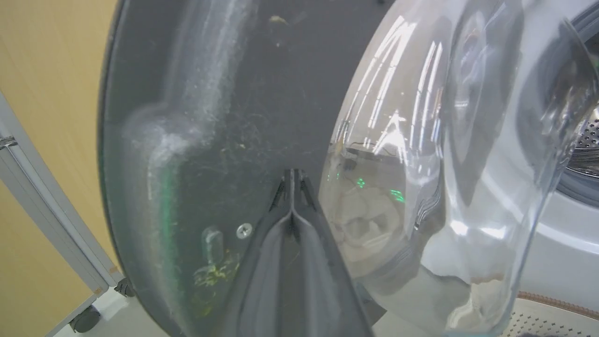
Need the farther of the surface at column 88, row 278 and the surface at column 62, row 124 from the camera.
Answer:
the surface at column 88, row 278
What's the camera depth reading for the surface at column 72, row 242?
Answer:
0.502 metres
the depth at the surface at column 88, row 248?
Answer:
0.533 metres
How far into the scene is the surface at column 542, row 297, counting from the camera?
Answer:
0.371 metres
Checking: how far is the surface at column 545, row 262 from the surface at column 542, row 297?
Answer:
0.071 metres
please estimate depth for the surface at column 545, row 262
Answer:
0.404 metres
